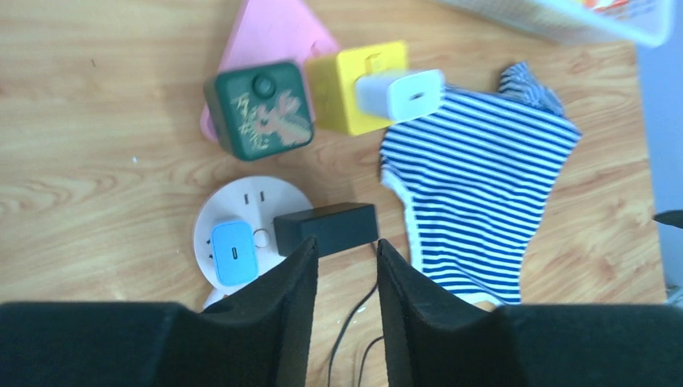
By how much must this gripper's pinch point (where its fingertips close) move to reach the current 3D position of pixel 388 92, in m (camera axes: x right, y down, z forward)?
(0.025, -0.082, 0.061)

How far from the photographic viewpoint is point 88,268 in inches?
9.94

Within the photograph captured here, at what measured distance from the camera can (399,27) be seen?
36.9cm

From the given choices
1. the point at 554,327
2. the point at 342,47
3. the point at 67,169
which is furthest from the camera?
the point at 342,47

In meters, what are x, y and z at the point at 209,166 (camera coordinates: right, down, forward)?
(-0.115, -0.025, 0.289)

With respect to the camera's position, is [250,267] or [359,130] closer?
[250,267]

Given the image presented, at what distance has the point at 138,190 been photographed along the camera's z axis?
267 millimetres

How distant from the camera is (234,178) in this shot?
0.975 ft

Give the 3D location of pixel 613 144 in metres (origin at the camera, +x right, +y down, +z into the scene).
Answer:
(0.421, -0.083, 0.545)

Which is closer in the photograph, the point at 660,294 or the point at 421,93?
the point at 421,93

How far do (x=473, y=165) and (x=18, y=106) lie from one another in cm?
39.8

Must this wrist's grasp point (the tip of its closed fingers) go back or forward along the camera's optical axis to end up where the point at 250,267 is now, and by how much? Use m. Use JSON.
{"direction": "forward", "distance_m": 0.084}

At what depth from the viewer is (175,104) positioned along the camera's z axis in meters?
0.28

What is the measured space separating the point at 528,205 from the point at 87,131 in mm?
446

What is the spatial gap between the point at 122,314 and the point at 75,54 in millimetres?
300

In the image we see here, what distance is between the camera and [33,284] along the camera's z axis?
23.9 cm

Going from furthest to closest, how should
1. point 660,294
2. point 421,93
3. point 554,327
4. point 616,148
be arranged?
point 660,294
point 616,148
point 421,93
point 554,327

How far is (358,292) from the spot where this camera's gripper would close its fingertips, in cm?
21.4

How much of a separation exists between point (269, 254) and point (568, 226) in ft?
1.43

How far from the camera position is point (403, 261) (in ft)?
0.36

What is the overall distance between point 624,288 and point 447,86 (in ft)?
1.53

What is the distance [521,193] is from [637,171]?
0.33 meters

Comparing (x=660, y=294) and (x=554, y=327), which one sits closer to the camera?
(x=554, y=327)

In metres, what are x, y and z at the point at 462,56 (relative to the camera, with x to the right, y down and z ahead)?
(0.136, -0.166, 0.408)

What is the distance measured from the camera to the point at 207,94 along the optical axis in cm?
23.4

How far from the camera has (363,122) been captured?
255mm

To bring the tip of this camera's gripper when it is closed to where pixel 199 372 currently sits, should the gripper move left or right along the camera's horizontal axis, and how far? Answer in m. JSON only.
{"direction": "left", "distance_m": 0.017}
